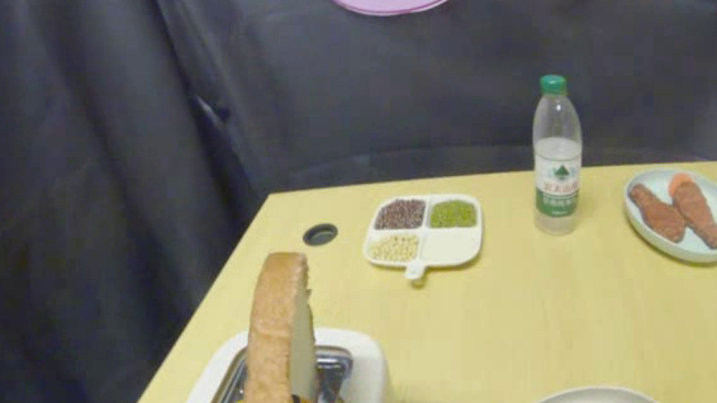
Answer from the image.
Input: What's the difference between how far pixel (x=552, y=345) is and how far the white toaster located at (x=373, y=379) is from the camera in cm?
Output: Estimated 17.1 cm.
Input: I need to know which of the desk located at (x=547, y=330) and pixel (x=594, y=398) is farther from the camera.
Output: The desk located at (x=547, y=330), it's more distant.
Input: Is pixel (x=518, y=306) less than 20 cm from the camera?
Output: nope
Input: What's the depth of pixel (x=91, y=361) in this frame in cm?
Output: Roughly 60.9 cm from the viewpoint.
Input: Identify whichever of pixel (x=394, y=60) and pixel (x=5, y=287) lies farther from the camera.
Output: Pixel (x=394, y=60) is more distant.
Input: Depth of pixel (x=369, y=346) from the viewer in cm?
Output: Maybe 24.1 cm.
